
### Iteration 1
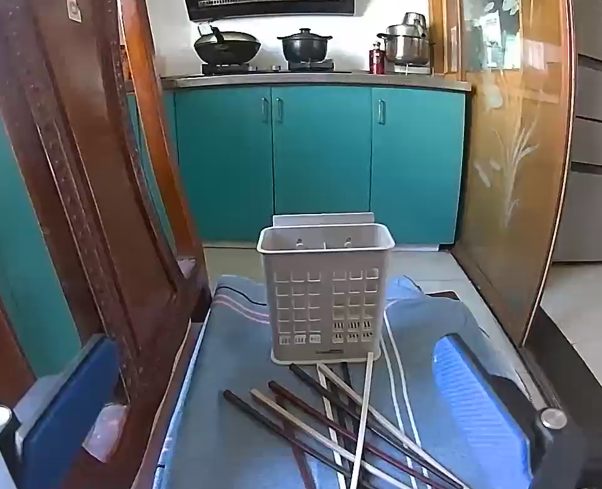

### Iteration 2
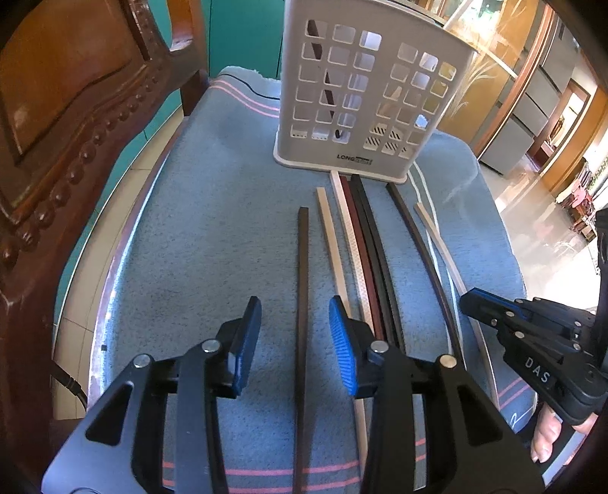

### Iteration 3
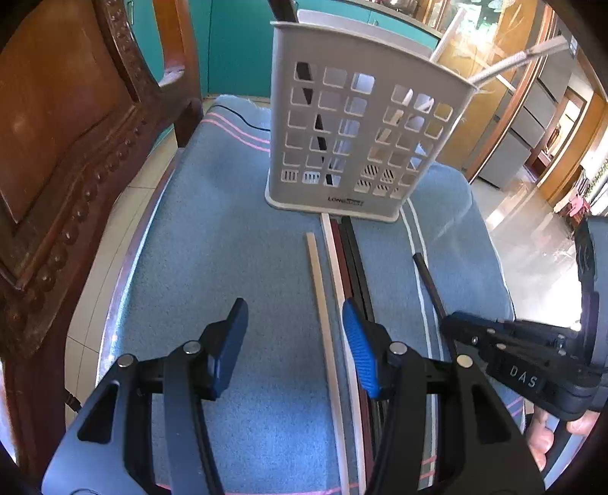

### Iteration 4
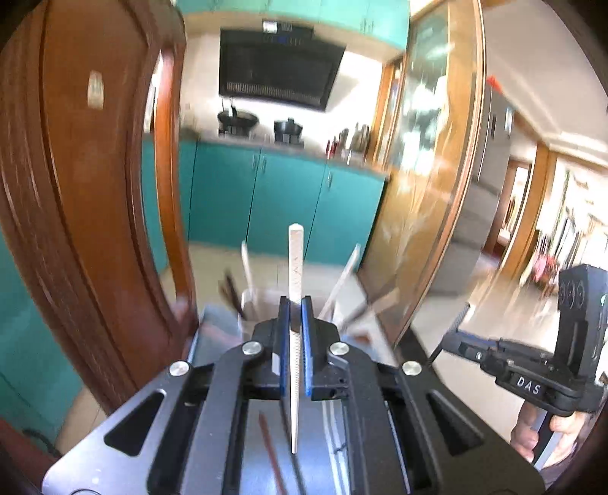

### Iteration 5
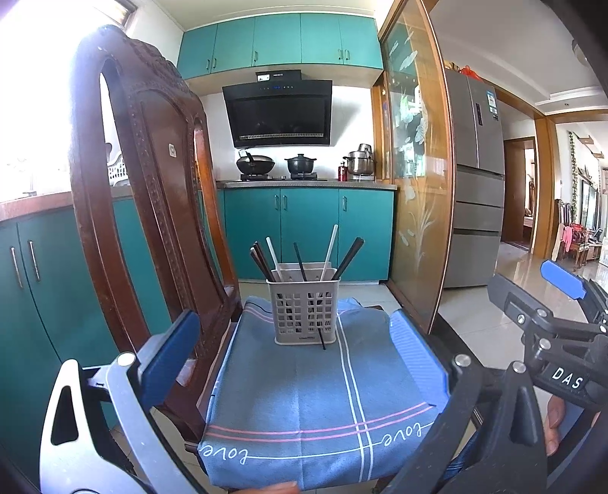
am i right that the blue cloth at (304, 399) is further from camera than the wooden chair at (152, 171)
yes
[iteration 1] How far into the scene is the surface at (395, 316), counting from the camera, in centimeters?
Looks like 53 centimeters.
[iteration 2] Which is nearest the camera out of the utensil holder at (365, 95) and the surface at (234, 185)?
The utensil holder at (365, 95) is in front.
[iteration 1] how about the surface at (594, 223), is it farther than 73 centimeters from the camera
yes
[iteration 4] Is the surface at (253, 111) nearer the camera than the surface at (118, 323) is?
no
